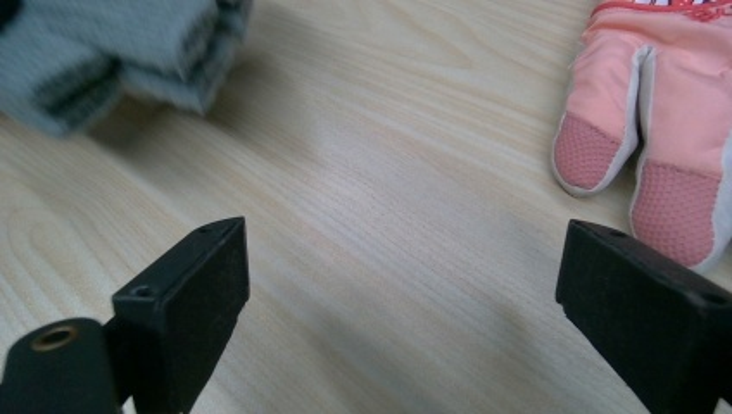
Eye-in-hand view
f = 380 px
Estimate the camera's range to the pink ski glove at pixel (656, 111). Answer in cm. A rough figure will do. 12 cm.
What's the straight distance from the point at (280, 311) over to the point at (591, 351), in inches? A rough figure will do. 4 in.
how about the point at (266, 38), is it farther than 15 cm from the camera Yes.
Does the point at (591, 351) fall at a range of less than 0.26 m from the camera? Yes.
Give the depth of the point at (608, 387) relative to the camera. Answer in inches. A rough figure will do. 4 in.
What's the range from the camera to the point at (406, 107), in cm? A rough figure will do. 16 cm.
